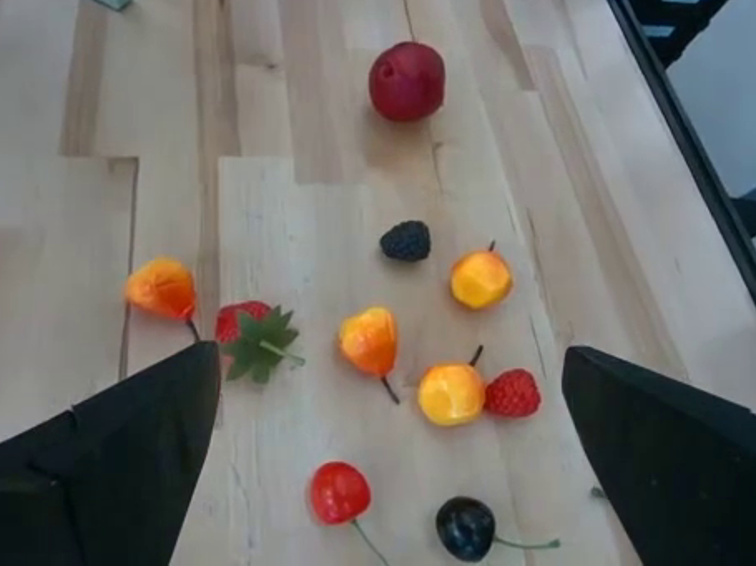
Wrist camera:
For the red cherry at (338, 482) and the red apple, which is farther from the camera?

The red apple.

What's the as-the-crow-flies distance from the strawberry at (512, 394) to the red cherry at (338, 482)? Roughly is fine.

Roughly 9cm.

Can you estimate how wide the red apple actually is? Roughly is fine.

Roughly 4cm.

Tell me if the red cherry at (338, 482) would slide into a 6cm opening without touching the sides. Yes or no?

Yes.

